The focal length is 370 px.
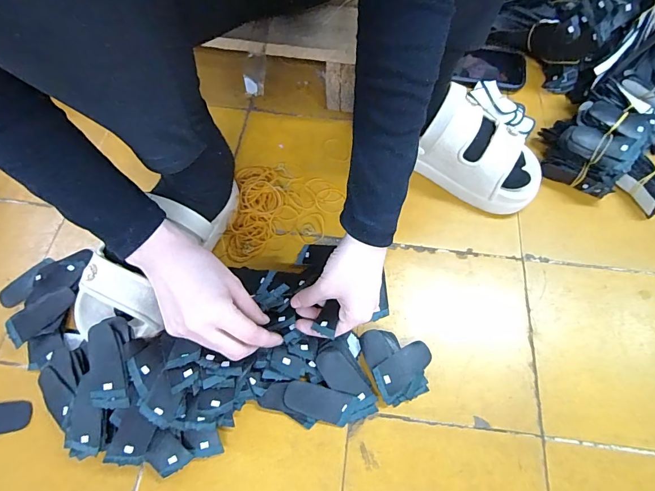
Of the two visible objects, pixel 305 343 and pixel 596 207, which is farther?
pixel 596 207

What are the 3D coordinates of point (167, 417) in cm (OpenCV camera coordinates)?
(-15.2, 16.3, 35.5)

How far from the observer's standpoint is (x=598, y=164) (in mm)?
464

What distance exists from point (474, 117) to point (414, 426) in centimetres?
36.6

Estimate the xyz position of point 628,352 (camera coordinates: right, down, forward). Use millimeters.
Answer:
(337, 119, 411)

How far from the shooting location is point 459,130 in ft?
1.456

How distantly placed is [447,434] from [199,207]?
35.5cm

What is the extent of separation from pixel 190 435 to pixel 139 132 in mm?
288

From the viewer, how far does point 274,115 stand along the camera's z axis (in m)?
0.569

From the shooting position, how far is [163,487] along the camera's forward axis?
36.7 cm

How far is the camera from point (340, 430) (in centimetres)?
38.3

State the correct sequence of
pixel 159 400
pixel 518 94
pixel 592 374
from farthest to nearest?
1. pixel 518 94
2. pixel 592 374
3. pixel 159 400

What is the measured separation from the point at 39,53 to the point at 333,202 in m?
0.342

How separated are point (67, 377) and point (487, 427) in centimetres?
43.8

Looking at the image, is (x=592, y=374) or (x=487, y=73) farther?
(x=487, y=73)

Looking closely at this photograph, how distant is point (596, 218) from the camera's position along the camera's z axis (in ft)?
1.613

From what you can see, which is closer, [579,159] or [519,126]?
[579,159]

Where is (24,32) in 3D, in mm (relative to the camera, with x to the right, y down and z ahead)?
(-164, -116, 204)

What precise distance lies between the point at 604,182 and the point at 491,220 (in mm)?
147

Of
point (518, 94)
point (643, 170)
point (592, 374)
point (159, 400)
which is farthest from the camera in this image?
point (518, 94)

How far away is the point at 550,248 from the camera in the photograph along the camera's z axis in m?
0.471

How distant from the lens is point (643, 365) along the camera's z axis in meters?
0.404

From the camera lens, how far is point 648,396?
1.285 ft
